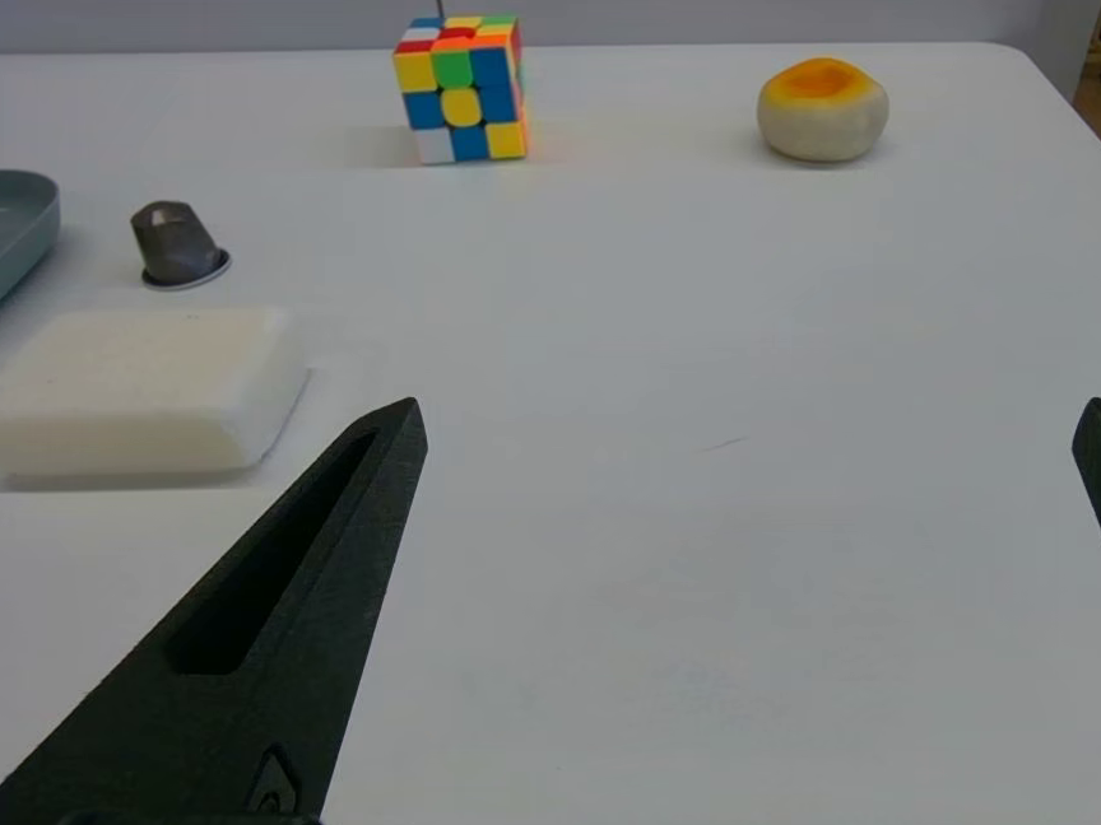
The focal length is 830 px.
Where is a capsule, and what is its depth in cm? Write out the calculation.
Position in the image: (176, 242)
Opposite edges: (170, 201), (190, 286)
Size in the image = sqrt((190 - 170)^2 + (286 - 201)^2) = 87 px
Actual size ≈ 4.0 cm
Distance = focal length * actual size / size in the image = 830 * 4.0 / 87 = 38.2 cm
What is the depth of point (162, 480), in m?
0.318
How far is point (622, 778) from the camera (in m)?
0.241
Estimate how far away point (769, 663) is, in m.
0.262
